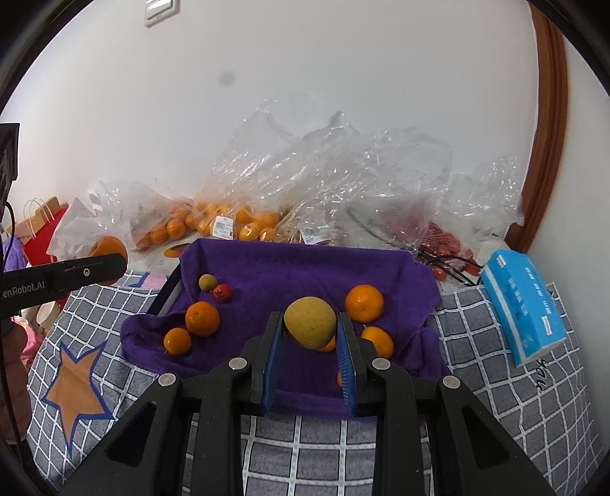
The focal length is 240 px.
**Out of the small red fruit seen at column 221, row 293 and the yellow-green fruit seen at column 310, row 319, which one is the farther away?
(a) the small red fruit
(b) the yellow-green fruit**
a

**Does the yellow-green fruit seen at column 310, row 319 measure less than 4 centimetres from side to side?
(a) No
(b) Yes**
b

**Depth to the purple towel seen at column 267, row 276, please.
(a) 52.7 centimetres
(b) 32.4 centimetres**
b

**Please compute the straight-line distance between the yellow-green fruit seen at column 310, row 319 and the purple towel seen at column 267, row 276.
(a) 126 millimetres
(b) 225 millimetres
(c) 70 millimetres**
b

